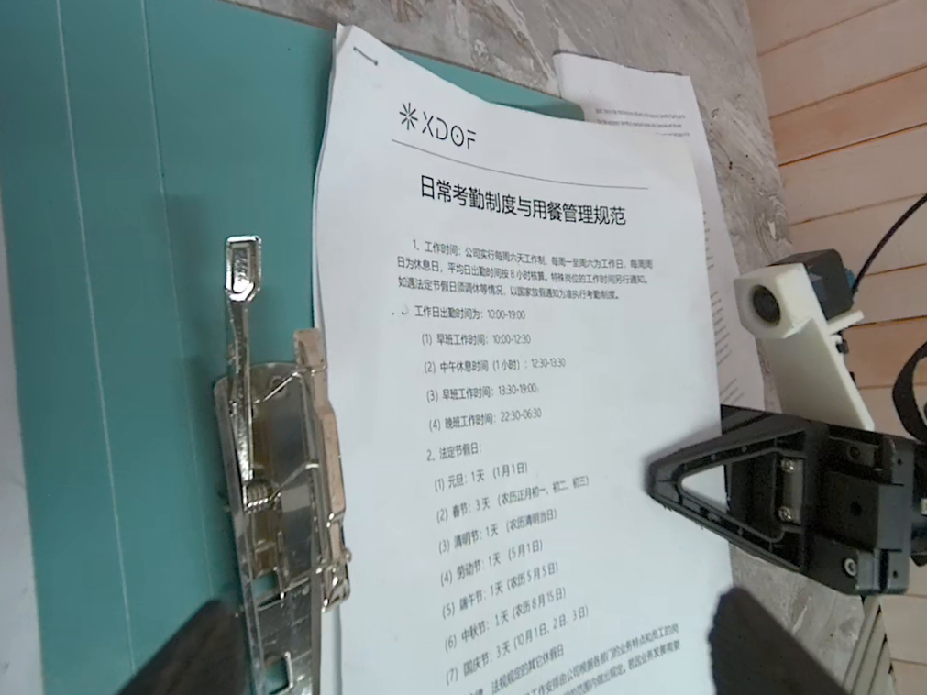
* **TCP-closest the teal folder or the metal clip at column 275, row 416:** The metal clip
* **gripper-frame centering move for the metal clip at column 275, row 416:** Left 0.053 m, down 0.021 m
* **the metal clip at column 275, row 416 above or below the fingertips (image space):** Above
